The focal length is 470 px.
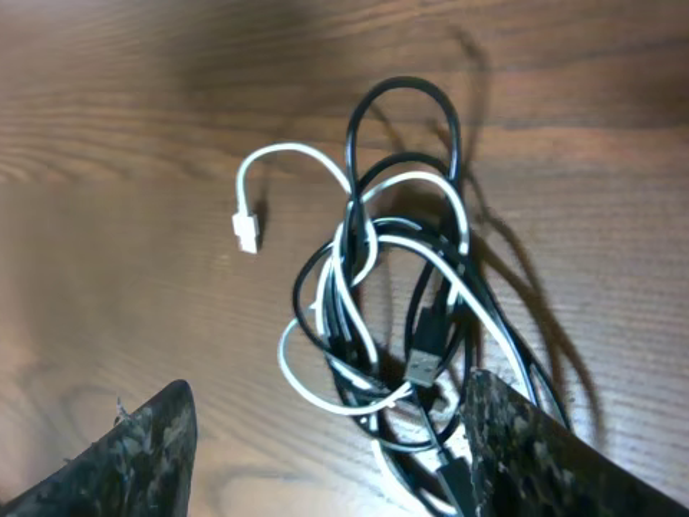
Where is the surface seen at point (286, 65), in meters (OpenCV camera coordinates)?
(-0.035, -0.117, 0.278)

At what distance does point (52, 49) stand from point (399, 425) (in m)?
0.47

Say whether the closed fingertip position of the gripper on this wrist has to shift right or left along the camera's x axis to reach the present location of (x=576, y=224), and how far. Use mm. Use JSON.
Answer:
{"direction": "right", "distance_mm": 102}

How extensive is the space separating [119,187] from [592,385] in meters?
0.36

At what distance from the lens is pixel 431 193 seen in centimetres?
23.2

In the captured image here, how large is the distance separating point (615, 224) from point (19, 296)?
555mm

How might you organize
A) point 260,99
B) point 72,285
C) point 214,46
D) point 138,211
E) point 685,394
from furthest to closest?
1. point 72,285
2. point 138,211
3. point 214,46
4. point 260,99
5. point 685,394

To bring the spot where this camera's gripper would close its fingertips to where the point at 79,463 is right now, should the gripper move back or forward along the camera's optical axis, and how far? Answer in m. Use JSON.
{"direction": "back", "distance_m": 0.034}

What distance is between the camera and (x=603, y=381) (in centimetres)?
19.5

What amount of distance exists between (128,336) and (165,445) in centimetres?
33.8

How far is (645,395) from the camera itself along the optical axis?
0.19 metres

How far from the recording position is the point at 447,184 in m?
0.21

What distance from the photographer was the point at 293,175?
27.8 cm

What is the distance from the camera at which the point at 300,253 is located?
277 mm

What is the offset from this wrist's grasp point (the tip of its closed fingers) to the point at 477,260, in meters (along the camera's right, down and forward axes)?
(0.067, -0.033, 0.126)

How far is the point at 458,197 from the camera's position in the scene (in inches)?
8.34

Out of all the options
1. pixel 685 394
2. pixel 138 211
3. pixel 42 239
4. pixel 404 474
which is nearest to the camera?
pixel 685 394

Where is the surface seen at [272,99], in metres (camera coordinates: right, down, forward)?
(-0.045, -0.098, 0.286)

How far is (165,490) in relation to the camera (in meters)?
0.08

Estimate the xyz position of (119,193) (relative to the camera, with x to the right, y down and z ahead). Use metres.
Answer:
(-0.187, -0.054, 0.376)

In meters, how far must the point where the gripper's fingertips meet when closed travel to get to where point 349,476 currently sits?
0.19

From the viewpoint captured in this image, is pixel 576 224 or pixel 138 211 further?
pixel 138 211

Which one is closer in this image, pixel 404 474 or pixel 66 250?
pixel 404 474

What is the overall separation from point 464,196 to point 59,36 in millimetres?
426

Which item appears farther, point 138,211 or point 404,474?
point 138,211

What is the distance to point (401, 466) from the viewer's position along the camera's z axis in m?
0.24

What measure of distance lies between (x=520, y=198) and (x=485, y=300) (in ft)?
0.16
